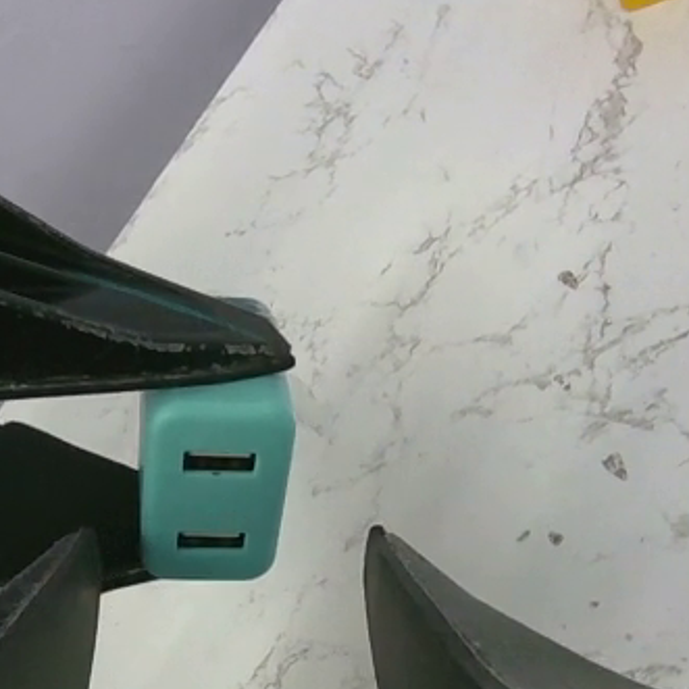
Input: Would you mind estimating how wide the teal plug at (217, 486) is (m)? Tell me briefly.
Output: About 0.026 m, judging by the image.
